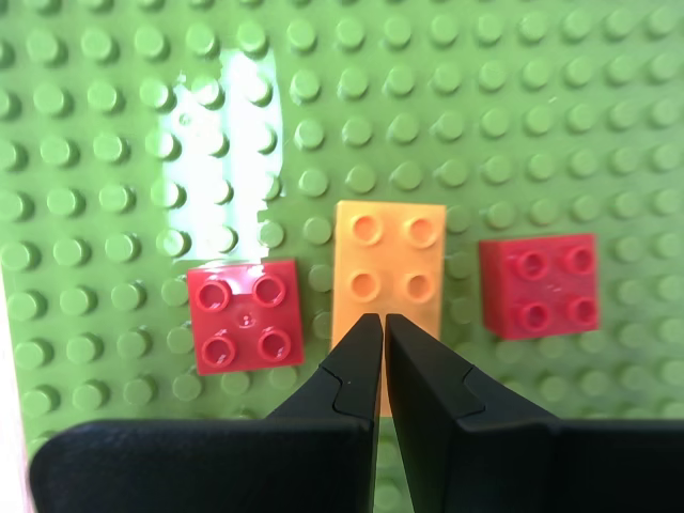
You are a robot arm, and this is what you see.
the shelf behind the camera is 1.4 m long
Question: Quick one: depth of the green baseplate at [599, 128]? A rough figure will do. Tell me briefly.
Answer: The green baseplate at [599, 128] has a depth from the camera of 15 centimetres.

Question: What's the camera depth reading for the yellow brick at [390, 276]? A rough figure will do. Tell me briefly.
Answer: In camera coordinates, the yellow brick at [390, 276] has a depth of 13 centimetres.

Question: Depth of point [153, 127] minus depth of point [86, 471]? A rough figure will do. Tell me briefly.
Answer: The additional distance from the camera to point [153, 127], beyond point [86, 471], is 11 centimetres.

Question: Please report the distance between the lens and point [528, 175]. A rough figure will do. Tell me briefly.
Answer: Looking through the camera, point [528, 175] is about 15 centimetres away.

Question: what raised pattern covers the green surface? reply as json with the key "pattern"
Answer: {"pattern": "rows of round studs"}

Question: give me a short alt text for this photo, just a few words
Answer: gripper over toy bricks on a green baseplate

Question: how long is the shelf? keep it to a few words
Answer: 1.4 m long

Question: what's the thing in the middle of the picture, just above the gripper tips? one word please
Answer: brick

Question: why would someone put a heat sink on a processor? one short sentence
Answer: it draws heat away so the processor doesn't overheat.

